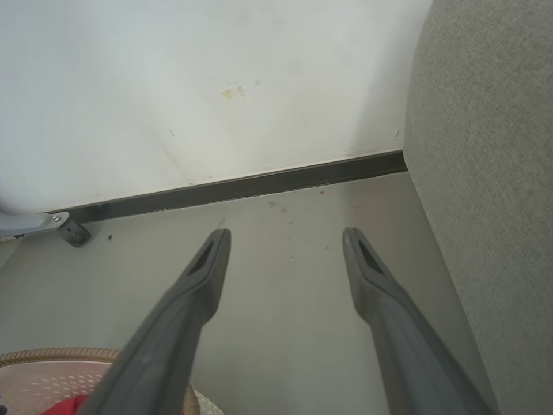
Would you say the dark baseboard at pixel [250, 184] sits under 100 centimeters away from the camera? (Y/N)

Y

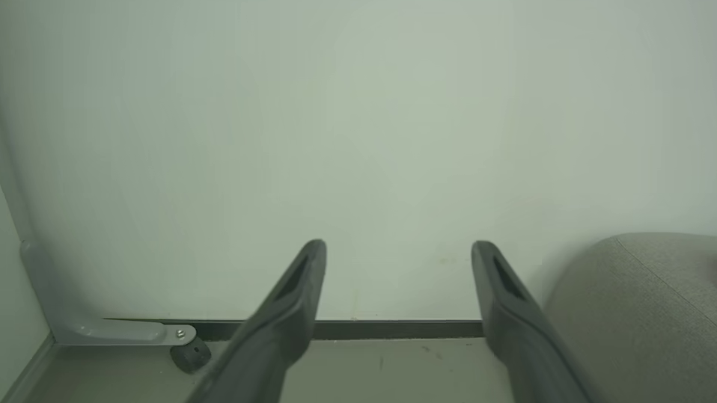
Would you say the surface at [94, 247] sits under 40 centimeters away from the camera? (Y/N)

N

